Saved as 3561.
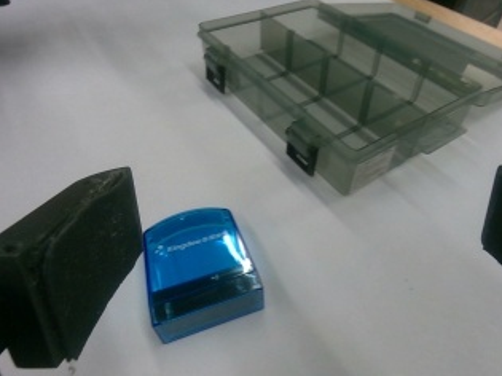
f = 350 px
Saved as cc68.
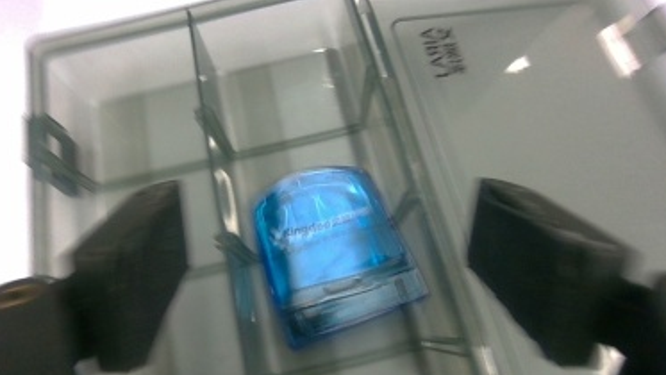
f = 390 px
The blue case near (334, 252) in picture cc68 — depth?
0.140 meters
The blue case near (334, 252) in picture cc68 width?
0.051 meters
